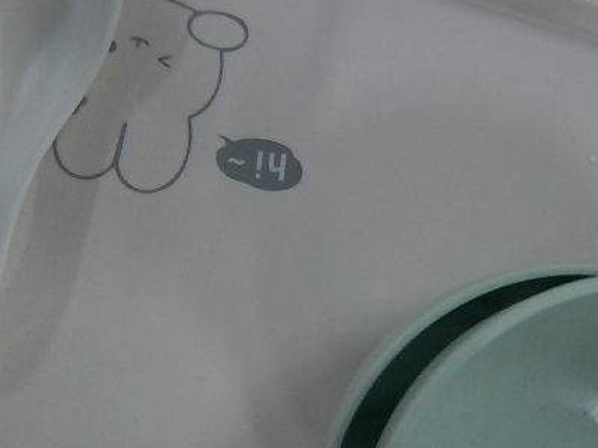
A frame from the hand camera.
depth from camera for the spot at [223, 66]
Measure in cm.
The spot at [223, 66] sits about 22.3 cm away.
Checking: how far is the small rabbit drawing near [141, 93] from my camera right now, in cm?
About 22.1 cm.
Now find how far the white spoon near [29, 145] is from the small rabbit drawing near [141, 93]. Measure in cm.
About 3.8 cm apart.
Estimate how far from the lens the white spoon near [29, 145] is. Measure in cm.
20.7 cm or so.
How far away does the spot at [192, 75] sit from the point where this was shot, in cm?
It's roughly 22.2 cm from the lens.
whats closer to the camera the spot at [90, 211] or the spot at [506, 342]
the spot at [506, 342]
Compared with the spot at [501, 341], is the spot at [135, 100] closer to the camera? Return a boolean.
False
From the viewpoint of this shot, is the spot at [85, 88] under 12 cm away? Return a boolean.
False
